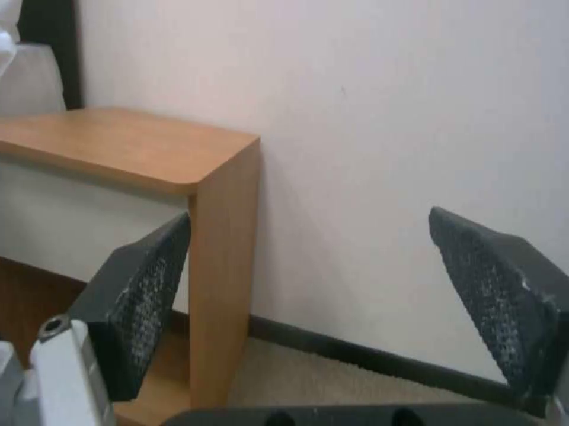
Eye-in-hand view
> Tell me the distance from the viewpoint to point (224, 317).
Around 58.6cm.
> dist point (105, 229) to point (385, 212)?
Around 57.5cm.
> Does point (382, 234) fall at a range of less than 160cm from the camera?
Yes.
